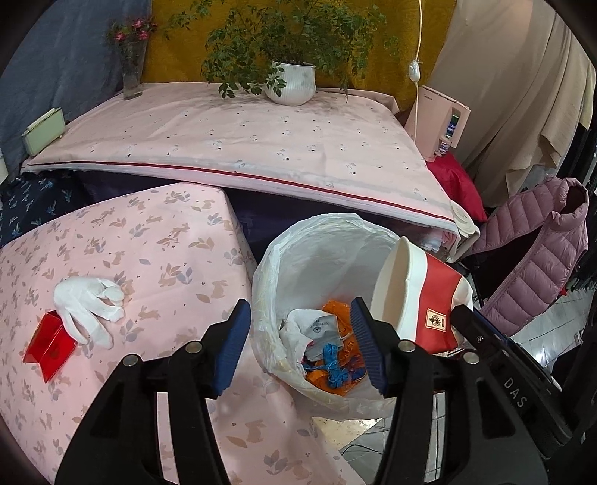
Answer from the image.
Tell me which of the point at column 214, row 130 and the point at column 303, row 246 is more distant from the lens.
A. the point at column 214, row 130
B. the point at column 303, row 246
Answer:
A.
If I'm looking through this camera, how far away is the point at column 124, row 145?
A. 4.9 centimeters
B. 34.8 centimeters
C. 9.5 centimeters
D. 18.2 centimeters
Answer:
B.
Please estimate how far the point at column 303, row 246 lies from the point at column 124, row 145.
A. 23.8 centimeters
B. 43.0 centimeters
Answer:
B.
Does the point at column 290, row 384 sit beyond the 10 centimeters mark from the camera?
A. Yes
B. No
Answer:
A.
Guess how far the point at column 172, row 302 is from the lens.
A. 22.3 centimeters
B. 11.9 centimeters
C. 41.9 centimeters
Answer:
A.
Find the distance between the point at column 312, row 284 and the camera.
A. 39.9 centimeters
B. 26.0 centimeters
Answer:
A.
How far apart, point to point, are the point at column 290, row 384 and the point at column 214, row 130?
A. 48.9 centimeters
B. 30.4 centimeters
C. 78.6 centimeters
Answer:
A.
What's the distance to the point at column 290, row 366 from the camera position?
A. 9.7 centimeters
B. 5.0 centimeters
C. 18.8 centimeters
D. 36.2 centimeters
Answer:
C.
